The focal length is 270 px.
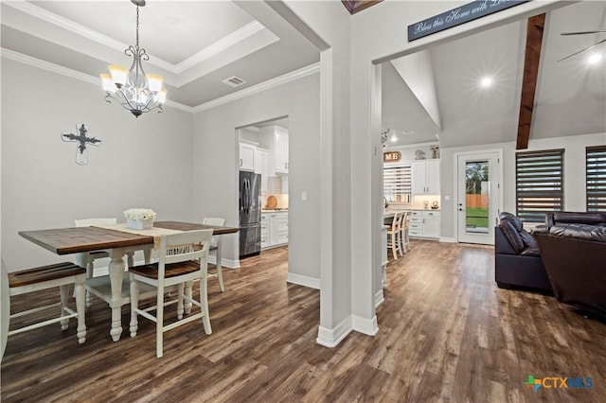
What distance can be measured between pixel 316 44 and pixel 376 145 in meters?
0.96

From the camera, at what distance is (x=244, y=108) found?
14.3 feet

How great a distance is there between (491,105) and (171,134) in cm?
618

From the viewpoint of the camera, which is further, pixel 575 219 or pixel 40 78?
pixel 575 219

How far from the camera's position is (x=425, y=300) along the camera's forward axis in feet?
9.98

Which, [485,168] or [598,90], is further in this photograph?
[485,168]

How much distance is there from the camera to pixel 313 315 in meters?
2.66

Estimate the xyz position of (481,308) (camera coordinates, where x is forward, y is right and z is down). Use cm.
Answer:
(281, 184, 111)

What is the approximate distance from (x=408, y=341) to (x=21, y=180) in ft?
15.1

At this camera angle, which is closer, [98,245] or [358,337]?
[98,245]

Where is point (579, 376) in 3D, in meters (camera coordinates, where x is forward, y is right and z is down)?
(1.73, 1.76, 1.12)

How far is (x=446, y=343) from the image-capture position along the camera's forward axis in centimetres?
213

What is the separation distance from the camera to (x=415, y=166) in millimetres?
7820

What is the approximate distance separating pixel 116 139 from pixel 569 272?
5.79 m

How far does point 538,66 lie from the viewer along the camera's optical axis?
441 cm

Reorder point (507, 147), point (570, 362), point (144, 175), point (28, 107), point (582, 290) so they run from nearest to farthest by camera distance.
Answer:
point (570, 362) < point (582, 290) < point (28, 107) < point (144, 175) < point (507, 147)

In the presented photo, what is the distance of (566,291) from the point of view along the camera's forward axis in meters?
2.67

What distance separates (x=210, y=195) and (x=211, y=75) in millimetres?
1990

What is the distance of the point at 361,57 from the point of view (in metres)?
2.36

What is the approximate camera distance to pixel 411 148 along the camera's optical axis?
8039mm

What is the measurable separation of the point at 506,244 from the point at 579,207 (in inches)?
154

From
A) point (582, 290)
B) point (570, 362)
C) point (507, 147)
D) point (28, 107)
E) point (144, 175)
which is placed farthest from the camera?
point (507, 147)

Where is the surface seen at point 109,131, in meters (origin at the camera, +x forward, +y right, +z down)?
(4.04, -2.87, -1.05)
